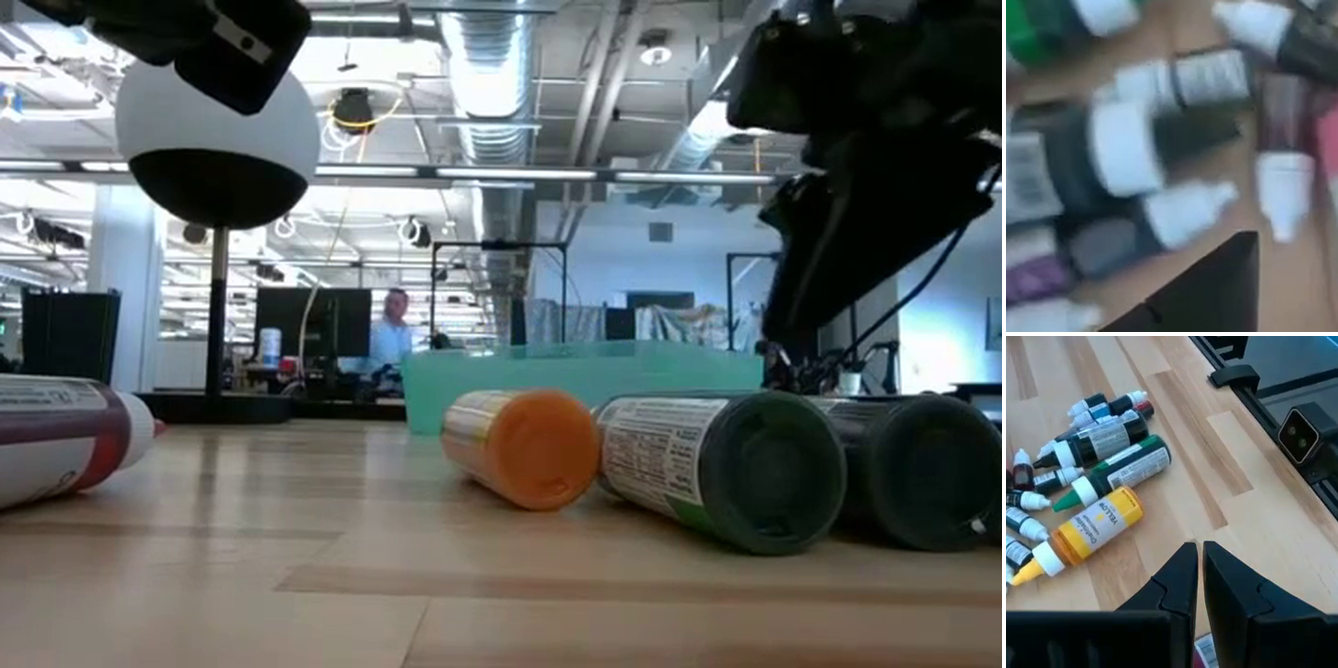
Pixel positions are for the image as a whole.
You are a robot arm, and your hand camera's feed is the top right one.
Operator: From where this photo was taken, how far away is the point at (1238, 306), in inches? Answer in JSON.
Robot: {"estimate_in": 3.4}
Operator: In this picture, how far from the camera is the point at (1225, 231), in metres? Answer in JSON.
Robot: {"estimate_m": 0.177}
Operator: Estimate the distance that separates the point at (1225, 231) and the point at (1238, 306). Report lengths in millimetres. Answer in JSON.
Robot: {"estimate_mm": 92}
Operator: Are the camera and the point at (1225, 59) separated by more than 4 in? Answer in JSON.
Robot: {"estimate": true}
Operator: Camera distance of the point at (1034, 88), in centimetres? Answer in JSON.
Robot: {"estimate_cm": 20.0}
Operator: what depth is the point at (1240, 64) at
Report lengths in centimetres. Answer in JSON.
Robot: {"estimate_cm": 16.8}
